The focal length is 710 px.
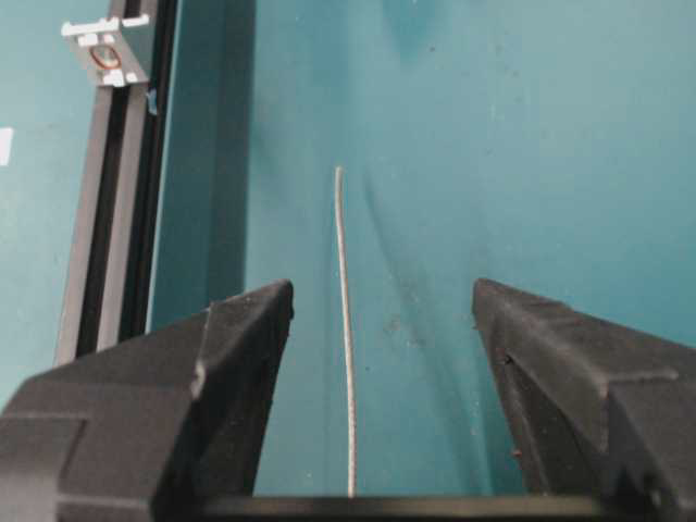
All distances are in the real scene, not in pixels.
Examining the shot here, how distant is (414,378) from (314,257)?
0.189 feet

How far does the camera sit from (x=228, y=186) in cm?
27.2

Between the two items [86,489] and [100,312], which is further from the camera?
[100,312]

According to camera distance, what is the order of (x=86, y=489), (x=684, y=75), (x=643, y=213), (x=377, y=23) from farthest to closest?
(x=377, y=23) > (x=684, y=75) > (x=643, y=213) > (x=86, y=489)

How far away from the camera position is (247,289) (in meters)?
0.25

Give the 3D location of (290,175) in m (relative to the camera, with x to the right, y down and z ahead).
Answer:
(-0.020, -0.037, 0.270)

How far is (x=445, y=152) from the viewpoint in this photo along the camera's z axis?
0.875 ft

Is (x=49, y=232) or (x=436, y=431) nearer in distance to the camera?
(x=436, y=431)

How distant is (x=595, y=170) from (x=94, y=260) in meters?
0.18

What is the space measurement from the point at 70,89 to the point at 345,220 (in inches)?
5.35

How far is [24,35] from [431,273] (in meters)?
0.21

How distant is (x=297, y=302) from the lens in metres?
0.25

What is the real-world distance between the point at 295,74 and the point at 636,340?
22.1cm

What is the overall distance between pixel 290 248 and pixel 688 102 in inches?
6.21

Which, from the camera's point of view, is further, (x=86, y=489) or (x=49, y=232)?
(x=49, y=232)

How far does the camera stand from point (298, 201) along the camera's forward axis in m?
0.27

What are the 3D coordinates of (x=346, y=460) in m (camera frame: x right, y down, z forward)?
(0.001, 0.060, 0.225)

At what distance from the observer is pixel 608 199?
0.25 m

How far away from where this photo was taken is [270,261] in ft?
0.84

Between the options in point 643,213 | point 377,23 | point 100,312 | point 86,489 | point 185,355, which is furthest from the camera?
point 377,23

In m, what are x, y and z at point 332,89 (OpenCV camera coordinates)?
(-0.005, -0.073, 0.285)

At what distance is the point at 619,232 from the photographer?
245mm

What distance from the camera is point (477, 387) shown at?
9.03 inches
